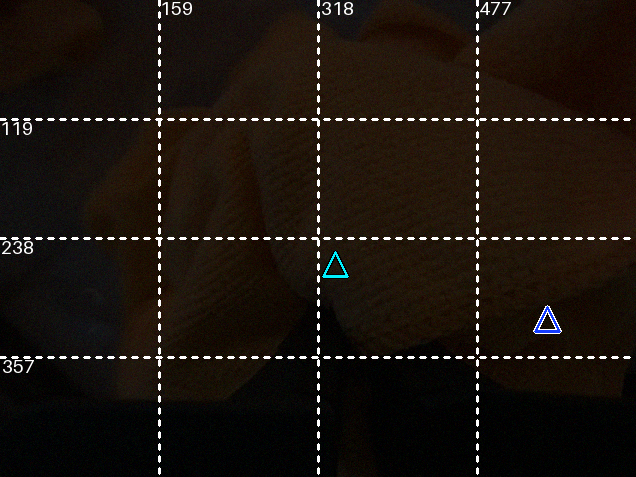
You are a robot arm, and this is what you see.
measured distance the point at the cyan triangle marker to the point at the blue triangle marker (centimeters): 4.5
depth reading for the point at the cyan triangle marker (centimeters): 7.9
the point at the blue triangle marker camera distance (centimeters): 8.6
